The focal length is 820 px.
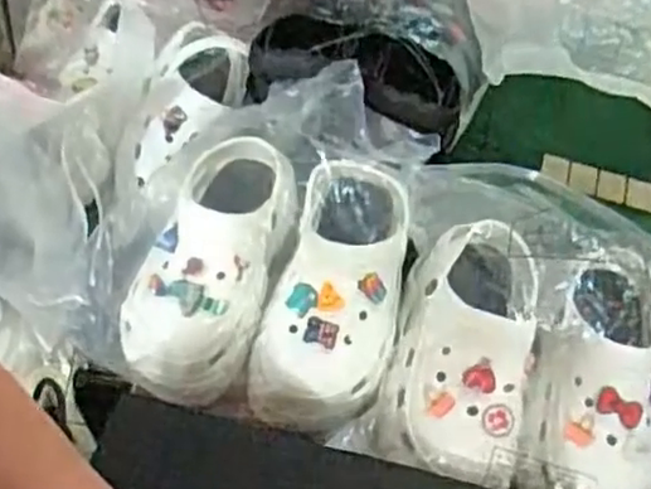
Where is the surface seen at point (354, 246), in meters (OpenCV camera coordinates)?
(0.023, 0.002, 0.666)

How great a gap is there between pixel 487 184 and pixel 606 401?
231 mm

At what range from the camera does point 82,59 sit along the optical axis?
965mm

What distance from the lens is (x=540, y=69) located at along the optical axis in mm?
850

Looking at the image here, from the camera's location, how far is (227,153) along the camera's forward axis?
0.753 m

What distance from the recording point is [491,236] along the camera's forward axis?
2.336 ft

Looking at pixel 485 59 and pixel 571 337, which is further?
pixel 485 59

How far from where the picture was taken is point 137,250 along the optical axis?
0.705 m

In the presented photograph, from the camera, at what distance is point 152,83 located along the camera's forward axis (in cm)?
87.6

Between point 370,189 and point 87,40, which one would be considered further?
point 87,40

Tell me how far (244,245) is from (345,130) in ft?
0.463

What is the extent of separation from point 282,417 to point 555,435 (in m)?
0.215

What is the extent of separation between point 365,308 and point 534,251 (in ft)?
0.501

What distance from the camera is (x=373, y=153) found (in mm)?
723

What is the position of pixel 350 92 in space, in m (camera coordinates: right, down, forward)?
(0.022, -0.135, 0.732)

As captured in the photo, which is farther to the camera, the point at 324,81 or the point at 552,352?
the point at 324,81

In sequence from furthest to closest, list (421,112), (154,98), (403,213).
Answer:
(154,98) → (421,112) → (403,213)

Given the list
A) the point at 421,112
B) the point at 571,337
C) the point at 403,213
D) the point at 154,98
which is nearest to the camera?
the point at 571,337

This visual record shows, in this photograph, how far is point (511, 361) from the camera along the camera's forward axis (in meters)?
0.627

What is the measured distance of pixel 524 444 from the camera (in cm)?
64.3

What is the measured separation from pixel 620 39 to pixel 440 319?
358 mm

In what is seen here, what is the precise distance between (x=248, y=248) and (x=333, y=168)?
0.361ft

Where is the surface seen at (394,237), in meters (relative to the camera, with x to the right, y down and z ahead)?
(0.059, -0.006, 0.706)
